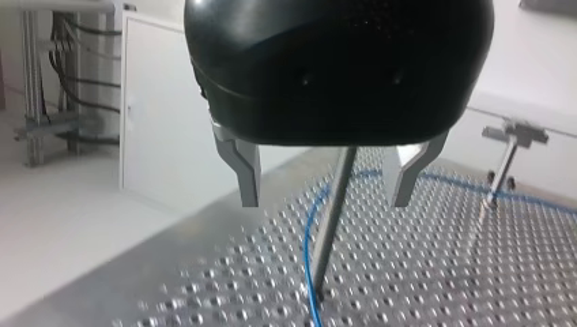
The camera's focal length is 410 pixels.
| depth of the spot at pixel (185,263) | 0.30 m |
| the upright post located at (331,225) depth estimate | 0.27 m |
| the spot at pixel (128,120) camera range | 1.59 m |
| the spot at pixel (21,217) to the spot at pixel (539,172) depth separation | 0.38 m |
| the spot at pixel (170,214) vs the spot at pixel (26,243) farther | the spot at pixel (170,214) |
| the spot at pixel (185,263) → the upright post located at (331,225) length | 0.11 m |
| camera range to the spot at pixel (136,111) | 1.56 m |
